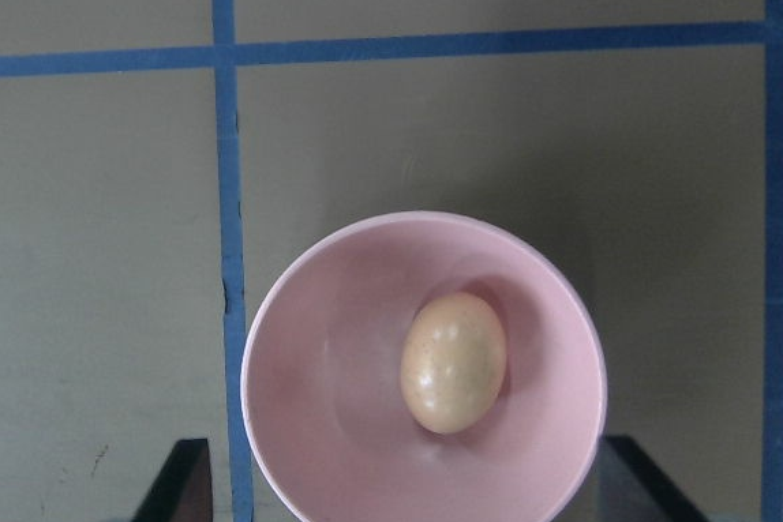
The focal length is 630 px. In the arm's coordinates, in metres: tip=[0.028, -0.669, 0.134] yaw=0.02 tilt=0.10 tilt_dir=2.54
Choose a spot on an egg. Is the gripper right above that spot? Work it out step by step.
Egg: at (453, 356)
Going straight down, the gripper lands at: (399, 347)
Error right in the image: about 0.022 m
Error up in the image: about 0.001 m
Image right, in the arm's axes = (cos(yaw), sin(yaw)) = (cos(0.02), sin(0.02)) = (1.000, 0.020)
Image up, in the arm's axes = (-sin(yaw), cos(yaw)) = (-0.020, 1.000)
Move = error right * image right + error up * image up = 0.022 * (1.000, 0.020) + 0.001 * (-0.020, 1.000) = (0.022, 0.001) m
New position = tip + move = (0.028, -0.669) + (0.022, 0.001) = (0.050, -0.668) m
Distance to move = sqrt(0.022^2 + 0.001^2) = 0.022 m
Lined up (within 0.02 m)? 0.022 >= 0.02, so no
